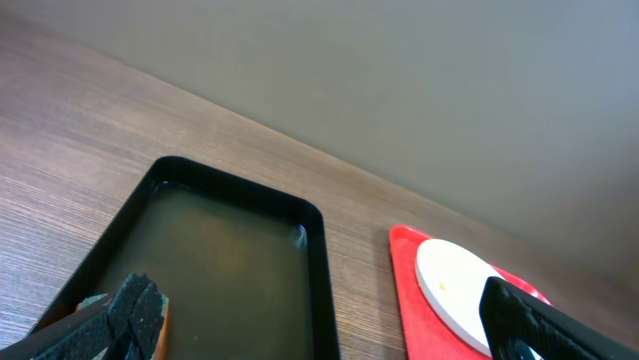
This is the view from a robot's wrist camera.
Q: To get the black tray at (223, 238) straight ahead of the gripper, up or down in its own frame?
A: down
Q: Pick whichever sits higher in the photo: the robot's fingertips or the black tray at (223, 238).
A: the black tray at (223, 238)
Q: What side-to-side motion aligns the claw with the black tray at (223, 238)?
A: left 9.7 centimeters
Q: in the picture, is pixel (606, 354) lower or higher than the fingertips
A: lower
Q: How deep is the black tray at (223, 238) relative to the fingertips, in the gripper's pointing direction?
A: approximately 19.3 centimeters
